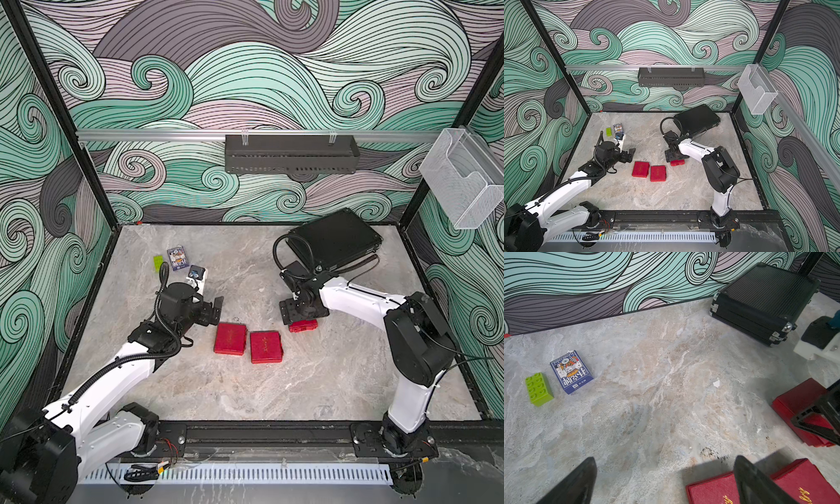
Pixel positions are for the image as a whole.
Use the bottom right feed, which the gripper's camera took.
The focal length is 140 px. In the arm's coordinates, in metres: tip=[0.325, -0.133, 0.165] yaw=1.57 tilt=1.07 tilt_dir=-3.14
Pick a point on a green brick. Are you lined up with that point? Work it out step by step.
Green brick: at (538, 389)
Going straight down, the gripper lands at: (664, 474)
Offset right in the image ≈ -0.257 m
Offset up in the image ≈ 0.137 m
Image right, in the arm's axes = (cos(yaw), sin(yaw)) = (cos(1.57), sin(1.57)) = (0.001, 1.000)
Image up, in the arm's axes = (-sin(yaw), cos(yaw)) = (-1.000, 0.001)
Move = offset right · image right + offset up · image up = -0.257 · (0.001, 1.000) + 0.137 · (-1.000, 0.001) = (-0.137, -0.257) m
New position = tip + move = (0.325, -0.133) + (-0.137, -0.257) = (0.188, -0.390) m
Distance to move = √((-0.137)² + (-0.257)²) = 0.291 m
Lined up (within 0.02 m)? 0.291 ≥ 0.02, so no
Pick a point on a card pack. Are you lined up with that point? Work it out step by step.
Card pack: at (571, 372)
Going straight down, the gripper lands at: (664, 474)
Offset right in the image ≈ -0.203 m
Offset up in the image ≈ 0.177 m
Image right, in the arm's axes = (cos(yaw), sin(yaw)) = (cos(1.57), sin(1.57)) = (0.001, 1.000)
Image up, in the arm's axes = (-sin(yaw), cos(yaw)) = (-1.000, 0.001)
Move = offset right · image right + offset up · image up = -0.203 · (0.001, 1.000) + 0.177 · (-1.000, 0.001) = (-0.177, -0.203) m
New position = tip + move = (0.325, -0.133) + (-0.177, -0.203) = (0.148, -0.336) m
Distance to move = √((-0.177)² + (-0.203)²) = 0.269 m
Lined up (within 0.02 m)? 0.269 ≥ 0.02, so no
